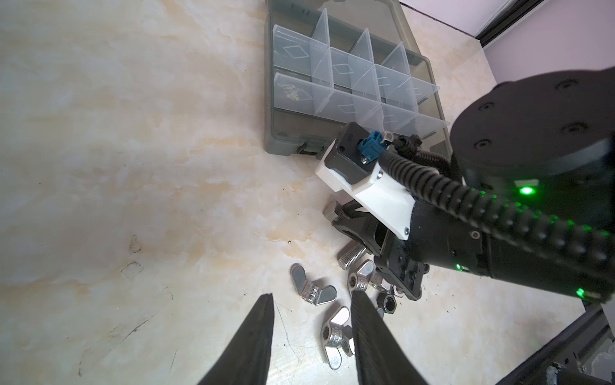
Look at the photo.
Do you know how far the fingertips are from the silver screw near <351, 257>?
6.9 inches
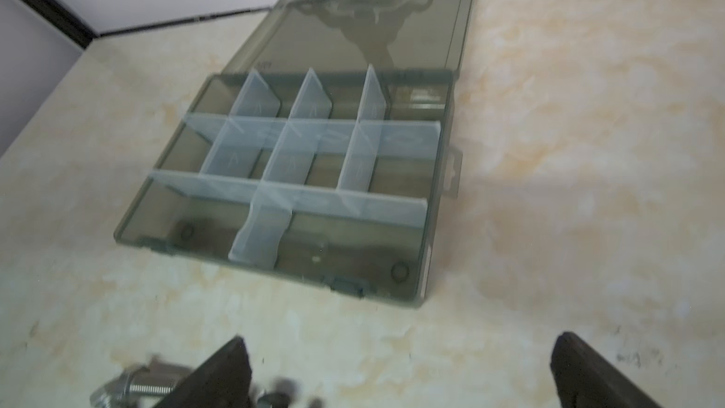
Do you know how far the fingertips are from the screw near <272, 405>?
7.4 inches
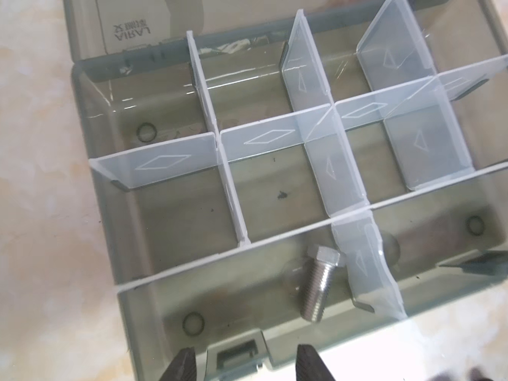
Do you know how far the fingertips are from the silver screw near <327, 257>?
4.0 inches
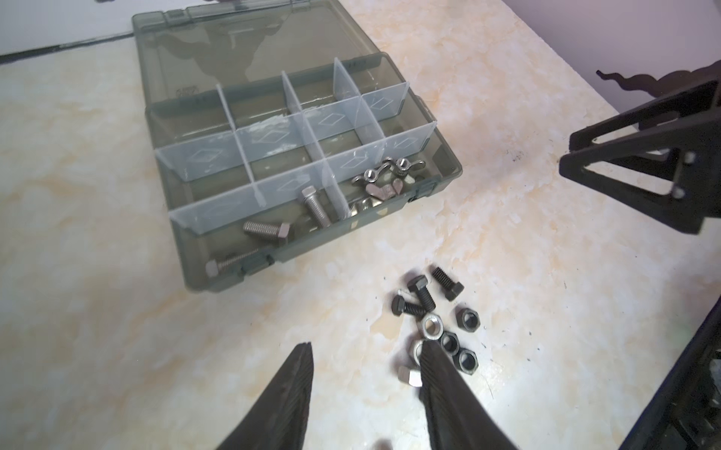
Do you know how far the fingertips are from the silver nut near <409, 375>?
6.5 inches
